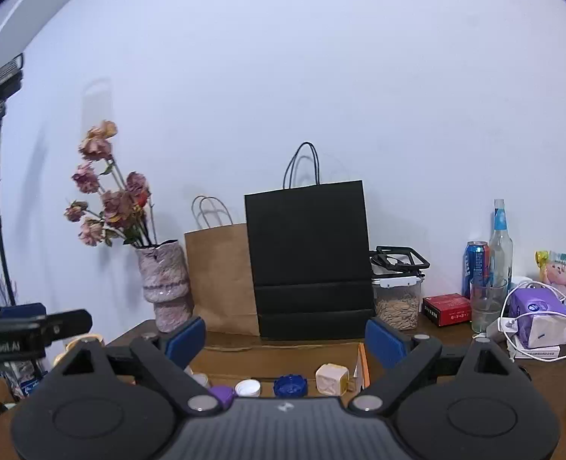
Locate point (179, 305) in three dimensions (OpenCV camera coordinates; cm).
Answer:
(-28.0, 19.9, 70.5)

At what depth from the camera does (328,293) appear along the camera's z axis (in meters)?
0.564

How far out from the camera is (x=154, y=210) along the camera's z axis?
78.3 cm

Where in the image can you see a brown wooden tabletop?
[550,382]

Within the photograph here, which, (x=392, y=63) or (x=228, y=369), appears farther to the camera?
(x=392, y=63)

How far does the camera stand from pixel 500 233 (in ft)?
1.690

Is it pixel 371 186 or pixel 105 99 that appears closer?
pixel 371 186

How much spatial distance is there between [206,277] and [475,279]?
2.154 ft

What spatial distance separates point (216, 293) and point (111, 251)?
482 mm

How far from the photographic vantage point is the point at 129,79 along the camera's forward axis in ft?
2.523

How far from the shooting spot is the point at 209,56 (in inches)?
27.14

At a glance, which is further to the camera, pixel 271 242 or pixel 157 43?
pixel 157 43

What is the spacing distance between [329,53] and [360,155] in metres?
0.285

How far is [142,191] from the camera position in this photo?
575 millimetres

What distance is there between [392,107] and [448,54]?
0.244 metres

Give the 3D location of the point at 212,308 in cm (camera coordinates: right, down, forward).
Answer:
(-18.2, 19.8, 68.6)

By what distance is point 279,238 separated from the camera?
1.922 ft

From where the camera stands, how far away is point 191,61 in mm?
704
